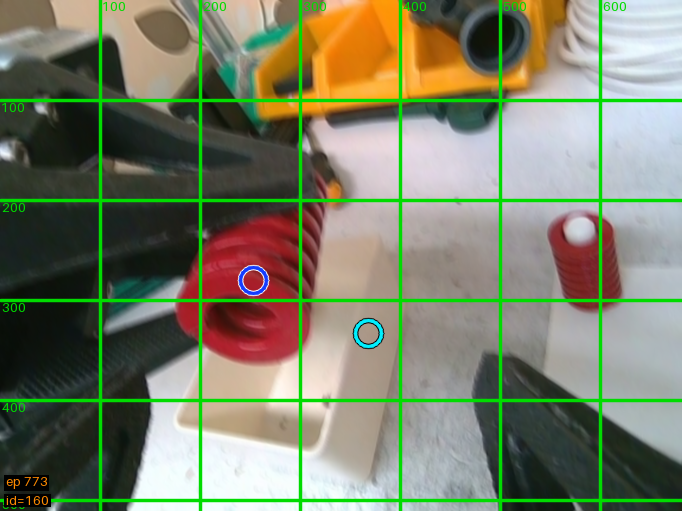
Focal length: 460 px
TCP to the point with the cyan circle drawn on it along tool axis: 14.5 centimeters
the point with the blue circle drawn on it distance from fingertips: 2.4 centimeters
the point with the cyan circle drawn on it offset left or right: Right 3.7 centimeters
